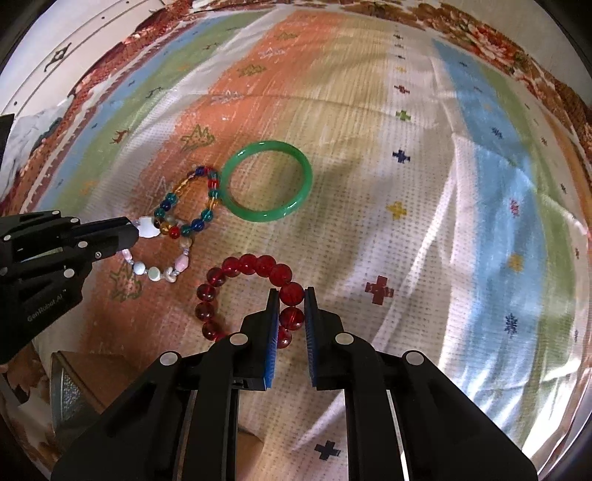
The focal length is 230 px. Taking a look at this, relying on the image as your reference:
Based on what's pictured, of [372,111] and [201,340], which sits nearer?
[201,340]

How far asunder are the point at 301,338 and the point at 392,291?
0.215 feet

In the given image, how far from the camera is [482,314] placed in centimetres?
12.6

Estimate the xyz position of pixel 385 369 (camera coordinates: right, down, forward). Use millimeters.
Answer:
(31, 44, 65)

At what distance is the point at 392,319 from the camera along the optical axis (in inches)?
5.14

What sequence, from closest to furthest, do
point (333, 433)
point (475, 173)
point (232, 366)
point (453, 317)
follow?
point (232, 366) < point (333, 433) < point (453, 317) < point (475, 173)

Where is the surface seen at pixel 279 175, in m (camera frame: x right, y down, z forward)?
(-0.012, -0.052, 0.172)

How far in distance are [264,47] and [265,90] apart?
0.463 ft

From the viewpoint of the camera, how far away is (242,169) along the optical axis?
17.7cm

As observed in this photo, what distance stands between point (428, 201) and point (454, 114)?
0.149m

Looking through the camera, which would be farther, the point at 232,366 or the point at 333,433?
the point at 333,433

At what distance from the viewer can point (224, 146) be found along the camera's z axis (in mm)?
187

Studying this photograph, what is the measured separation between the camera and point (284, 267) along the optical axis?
0.412 ft

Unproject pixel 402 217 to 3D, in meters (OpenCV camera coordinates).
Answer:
(0.078, -0.019, 0.152)

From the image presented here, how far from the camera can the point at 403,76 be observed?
21.1cm

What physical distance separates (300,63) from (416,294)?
291 mm

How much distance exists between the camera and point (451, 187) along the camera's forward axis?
0.156 metres

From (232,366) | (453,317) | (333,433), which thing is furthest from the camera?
(453,317)

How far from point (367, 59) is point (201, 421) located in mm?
374

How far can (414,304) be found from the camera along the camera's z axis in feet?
0.435

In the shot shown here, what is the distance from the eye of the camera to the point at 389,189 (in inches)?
6.29

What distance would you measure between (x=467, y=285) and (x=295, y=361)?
0.136 meters

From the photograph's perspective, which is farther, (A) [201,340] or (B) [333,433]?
(A) [201,340]
